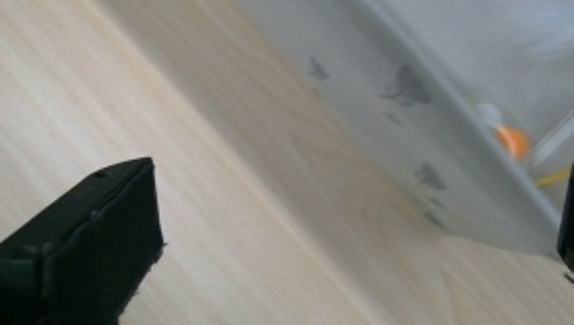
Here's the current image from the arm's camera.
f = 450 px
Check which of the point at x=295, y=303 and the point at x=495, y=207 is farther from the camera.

The point at x=295, y=303.

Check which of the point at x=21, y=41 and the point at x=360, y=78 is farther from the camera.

The point at x=21, y=41.

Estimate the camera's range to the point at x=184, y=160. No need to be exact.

It's about 362 mm away.

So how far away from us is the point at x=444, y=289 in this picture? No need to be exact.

Approximately 346 mm.

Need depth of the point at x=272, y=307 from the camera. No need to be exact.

Somewhere near 352 mm.

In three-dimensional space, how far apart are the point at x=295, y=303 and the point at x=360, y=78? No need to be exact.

About 205 mm apart.

